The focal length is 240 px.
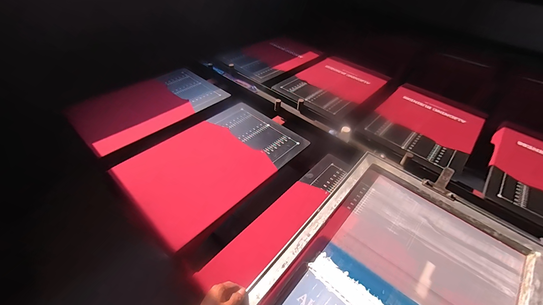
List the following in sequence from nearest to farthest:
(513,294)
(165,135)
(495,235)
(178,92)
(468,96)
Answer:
(513,294) → (495,235) → (165,135) → (178,92) → (468,96)

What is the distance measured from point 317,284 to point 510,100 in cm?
168.6

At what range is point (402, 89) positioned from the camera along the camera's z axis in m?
1.228

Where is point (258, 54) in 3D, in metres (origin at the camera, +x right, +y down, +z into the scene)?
(-0.083, -0.608, 1.476)

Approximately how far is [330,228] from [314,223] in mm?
50

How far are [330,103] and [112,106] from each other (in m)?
1.046

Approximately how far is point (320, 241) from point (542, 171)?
3.095 ft

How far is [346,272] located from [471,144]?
0.807 m

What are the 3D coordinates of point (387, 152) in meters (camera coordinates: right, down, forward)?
(0.433, -0.001, 0.891)

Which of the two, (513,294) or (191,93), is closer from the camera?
(513,294)

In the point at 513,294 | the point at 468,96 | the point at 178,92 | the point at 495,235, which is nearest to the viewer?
the point at 513,294

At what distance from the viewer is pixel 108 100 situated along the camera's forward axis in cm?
114.4

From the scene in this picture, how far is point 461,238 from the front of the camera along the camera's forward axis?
58.3cm

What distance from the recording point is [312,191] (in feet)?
2.489

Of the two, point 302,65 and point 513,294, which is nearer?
point 513,294

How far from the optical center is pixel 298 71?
4.340 feet

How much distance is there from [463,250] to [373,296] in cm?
26.6

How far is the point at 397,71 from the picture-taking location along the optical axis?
167.2 cm

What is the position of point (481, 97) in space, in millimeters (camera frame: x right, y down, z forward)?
(1342, -350, 1520)

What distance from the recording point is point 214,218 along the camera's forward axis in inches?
26.36

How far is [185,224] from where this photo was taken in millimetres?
671

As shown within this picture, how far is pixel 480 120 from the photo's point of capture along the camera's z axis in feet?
3.444
